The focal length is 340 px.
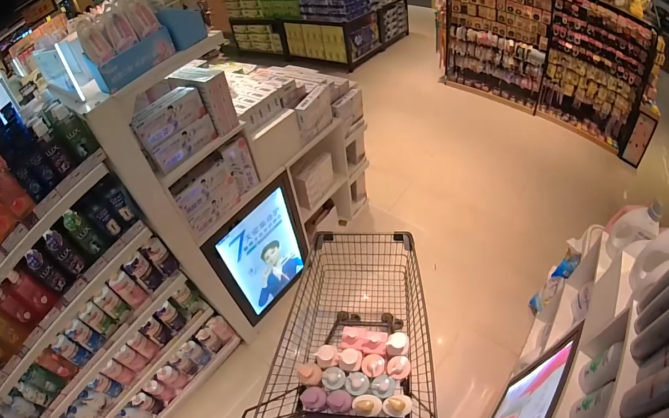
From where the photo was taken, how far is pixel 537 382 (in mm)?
1028

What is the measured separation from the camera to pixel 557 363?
0.935 meters

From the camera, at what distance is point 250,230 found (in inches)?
57.64

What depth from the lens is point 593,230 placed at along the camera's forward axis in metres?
1.371

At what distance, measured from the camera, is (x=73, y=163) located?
2.476 feet

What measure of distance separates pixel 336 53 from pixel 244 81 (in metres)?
3.253

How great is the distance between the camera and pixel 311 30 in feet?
14.328

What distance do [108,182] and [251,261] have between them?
80.0 cm

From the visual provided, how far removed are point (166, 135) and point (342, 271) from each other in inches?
35.52

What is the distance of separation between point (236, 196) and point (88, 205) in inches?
22.50

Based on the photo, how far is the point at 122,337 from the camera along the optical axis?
44.46 inches

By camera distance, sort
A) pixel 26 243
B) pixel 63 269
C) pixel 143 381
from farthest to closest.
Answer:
pixel 143 381
pixel 63 269
pixel 26 243

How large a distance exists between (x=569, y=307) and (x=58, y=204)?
2049 millimetres

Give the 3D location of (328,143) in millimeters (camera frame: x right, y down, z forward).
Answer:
(-29, -340, 1746)

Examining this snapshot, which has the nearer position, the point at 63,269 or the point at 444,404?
the point at 63,269

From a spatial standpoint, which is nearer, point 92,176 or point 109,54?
point 109,54

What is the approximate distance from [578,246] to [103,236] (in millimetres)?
2039

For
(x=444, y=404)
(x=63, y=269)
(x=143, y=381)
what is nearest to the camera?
(x=63, y=269)

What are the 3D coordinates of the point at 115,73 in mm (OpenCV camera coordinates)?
(-564, -378, 718)

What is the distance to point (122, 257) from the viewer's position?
1.025 m

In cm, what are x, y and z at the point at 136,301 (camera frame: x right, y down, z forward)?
(-76.3, 35.2, 112.6)

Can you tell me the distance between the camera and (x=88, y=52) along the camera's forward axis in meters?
0.678

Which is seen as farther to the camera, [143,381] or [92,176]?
[143,381]
